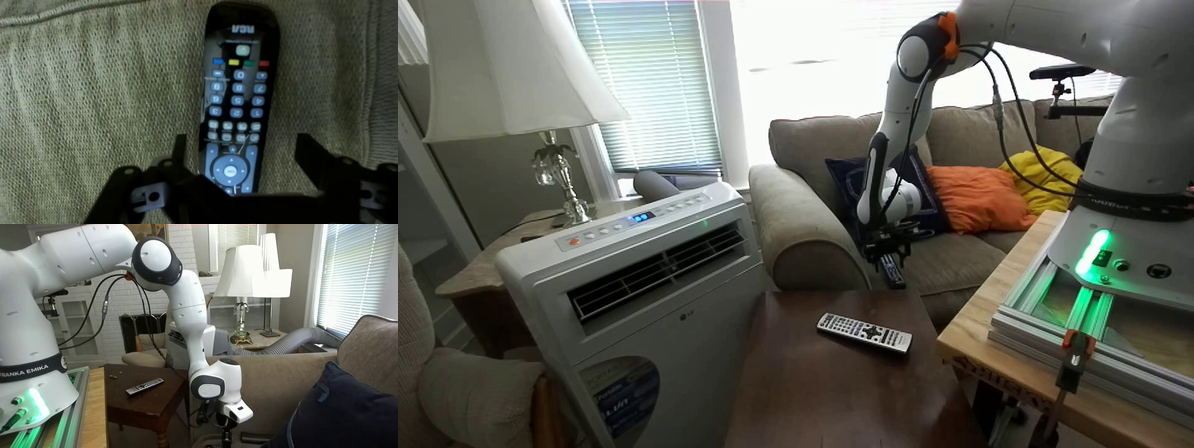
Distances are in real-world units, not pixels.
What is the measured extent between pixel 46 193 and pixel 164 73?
0.528 ft

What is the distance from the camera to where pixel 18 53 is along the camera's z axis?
0.185m

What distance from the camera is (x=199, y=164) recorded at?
6.83 inches

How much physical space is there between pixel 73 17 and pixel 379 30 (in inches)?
9.00

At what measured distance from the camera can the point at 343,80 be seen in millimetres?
177

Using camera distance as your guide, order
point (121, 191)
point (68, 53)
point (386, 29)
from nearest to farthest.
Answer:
point (121, 191), point (386, 29), point (68, 53)

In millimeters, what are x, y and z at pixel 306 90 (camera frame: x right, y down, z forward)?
(84, -18, 180)

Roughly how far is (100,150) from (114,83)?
6.0 cm

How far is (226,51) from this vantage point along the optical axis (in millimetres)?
145

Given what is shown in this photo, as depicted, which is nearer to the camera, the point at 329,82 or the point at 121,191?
the point at 121,191

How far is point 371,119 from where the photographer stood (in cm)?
18.0

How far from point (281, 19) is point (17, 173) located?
0.263 m

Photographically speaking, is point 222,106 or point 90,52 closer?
point 222,106

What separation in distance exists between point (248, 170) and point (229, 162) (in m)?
0.016

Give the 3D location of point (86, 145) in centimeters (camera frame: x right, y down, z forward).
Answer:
(-9.8, 2.7, 19.6)

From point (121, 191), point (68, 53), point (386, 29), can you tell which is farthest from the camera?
point (68, 53)

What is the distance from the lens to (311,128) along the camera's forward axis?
0.621 ft

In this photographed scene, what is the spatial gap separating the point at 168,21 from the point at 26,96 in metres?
0.133

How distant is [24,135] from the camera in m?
0.200

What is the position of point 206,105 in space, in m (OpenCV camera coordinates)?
(0.004, -0.006, 0.157)

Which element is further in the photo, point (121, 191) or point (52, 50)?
point (52, 50)

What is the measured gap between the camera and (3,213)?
0.730 ft

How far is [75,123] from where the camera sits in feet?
0.629
